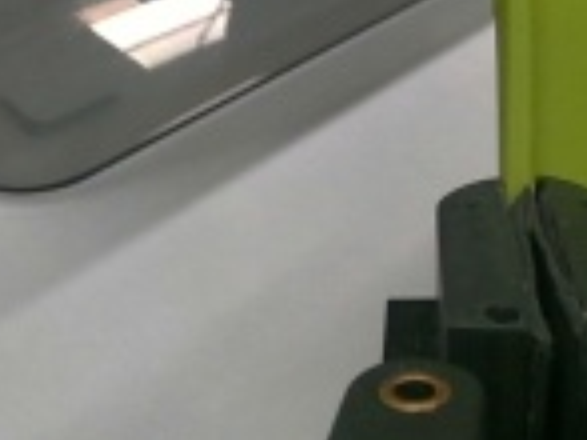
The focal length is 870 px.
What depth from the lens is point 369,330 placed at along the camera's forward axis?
0.17m

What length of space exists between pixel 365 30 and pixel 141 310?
0.11 m

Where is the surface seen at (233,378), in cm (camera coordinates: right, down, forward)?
(-1.1, 3.0, 16.8)

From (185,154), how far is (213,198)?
0.02 metres

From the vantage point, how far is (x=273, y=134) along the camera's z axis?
0.710 feet

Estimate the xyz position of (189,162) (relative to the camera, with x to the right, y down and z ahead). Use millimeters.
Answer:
(-23, -14, 209)

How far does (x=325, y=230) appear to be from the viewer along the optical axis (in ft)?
0.64

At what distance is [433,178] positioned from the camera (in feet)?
0.68

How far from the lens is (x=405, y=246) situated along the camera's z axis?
0.628 ft

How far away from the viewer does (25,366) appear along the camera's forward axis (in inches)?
6.70

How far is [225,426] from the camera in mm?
161

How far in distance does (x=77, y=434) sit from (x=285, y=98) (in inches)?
4.00

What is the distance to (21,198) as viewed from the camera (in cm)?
20.0

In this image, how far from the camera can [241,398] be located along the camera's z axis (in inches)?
6.50

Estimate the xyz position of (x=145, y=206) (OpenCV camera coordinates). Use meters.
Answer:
(-0.031, -0.003, 0.199)

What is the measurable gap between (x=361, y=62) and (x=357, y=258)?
71 millimetres
